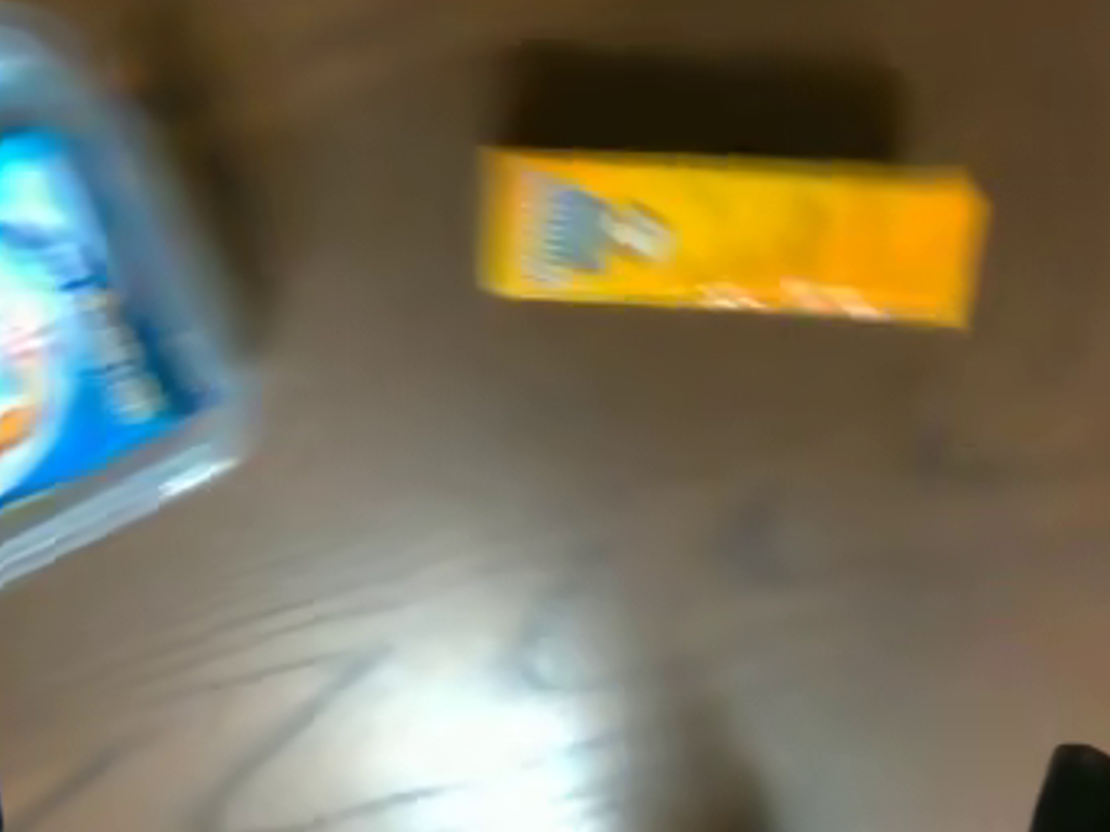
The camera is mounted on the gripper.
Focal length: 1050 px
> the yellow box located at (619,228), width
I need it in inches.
It measures about 1.6 inches.
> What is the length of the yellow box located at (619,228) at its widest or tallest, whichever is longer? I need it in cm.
Approximately 14.4 centimetres.
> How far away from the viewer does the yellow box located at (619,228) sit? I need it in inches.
Estimated at 11.9 inches.
